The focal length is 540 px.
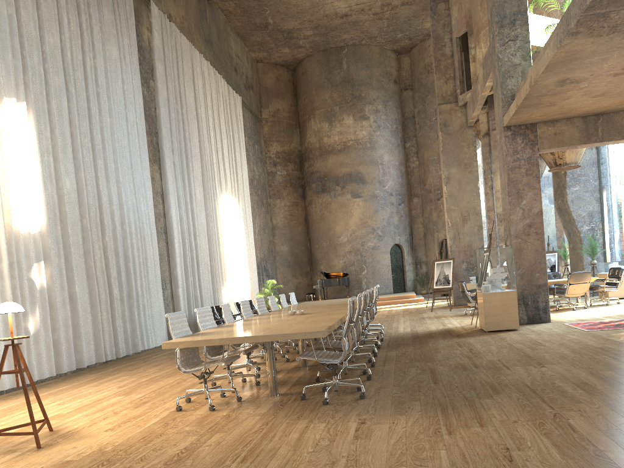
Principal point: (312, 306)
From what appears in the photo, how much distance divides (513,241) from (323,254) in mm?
15157

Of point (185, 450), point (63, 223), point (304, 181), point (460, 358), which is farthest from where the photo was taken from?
point (304, 181)

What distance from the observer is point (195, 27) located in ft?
55.9

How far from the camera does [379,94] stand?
2422 cm

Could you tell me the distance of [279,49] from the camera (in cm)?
2358

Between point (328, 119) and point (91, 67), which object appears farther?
point (328, 119)

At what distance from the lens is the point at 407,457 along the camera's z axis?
11.6ft

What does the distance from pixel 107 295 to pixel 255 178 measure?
13.7 metres

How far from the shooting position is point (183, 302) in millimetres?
13979

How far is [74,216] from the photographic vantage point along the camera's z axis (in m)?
9.57

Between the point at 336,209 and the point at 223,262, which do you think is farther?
the point at 336,209

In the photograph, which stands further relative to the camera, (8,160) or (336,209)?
(336,209)

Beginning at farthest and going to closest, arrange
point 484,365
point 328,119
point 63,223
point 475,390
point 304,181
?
point 304,181 > point 328,119 > point 63,223 > point 484,365 > point 475,390

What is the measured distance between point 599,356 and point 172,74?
1282 cm

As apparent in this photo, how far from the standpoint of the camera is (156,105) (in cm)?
1358

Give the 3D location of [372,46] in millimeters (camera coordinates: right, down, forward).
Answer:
(2696, -11671, 24058)

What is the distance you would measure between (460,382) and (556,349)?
2310mm

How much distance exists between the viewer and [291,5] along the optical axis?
20.0m

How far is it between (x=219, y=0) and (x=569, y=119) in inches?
534

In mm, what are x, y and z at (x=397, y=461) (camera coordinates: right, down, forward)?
(555, 1006, 3473)

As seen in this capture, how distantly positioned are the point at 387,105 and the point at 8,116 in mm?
19277

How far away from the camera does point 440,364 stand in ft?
22.6

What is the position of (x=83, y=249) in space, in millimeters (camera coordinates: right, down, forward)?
(-4198, -1043, 9824)
